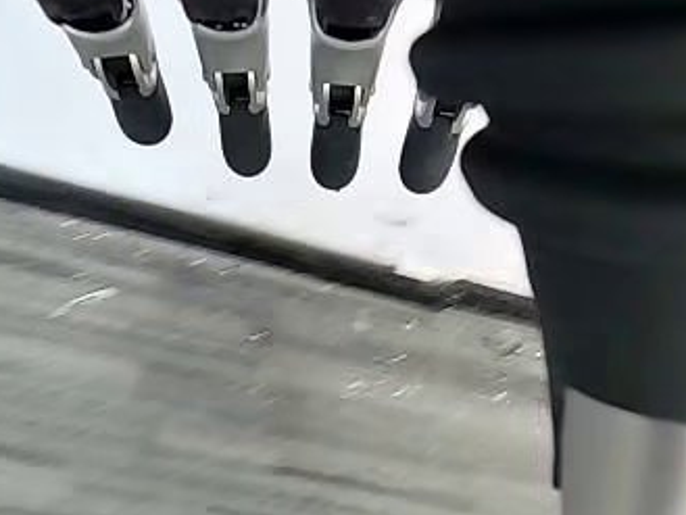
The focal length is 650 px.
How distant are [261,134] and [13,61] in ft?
1.316

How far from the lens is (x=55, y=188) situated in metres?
0.609

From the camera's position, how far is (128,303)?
0.607 metres

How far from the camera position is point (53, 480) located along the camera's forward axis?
53.7 cm

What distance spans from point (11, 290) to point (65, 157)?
0.132m

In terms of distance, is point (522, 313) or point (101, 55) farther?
point (522, 313)

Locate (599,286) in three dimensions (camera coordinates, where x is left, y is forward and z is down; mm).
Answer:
(-24, 64, 3)

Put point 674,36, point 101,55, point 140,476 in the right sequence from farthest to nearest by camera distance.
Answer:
point 140,476 → point 101,55 → point 674,36

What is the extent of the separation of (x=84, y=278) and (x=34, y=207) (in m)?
0.083

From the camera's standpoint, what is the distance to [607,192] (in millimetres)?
59

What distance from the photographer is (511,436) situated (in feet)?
2.197

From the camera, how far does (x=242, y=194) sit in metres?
0.584

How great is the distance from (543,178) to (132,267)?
0.598 m

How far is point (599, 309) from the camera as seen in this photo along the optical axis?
6.5 cm

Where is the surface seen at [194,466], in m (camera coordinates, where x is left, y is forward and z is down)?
(0.136, 0.574, 0.191)

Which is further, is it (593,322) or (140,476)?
(140,476)

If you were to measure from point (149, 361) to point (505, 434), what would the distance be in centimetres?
36.6

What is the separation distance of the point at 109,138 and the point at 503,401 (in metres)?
0.458

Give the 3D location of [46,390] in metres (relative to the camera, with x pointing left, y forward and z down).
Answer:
(0.267, 0.561, 0.119)

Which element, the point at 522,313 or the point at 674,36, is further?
the point at 522,313

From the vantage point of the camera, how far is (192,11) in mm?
124

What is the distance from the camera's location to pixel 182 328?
0.613 meters

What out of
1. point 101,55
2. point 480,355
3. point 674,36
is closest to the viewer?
point 674,36
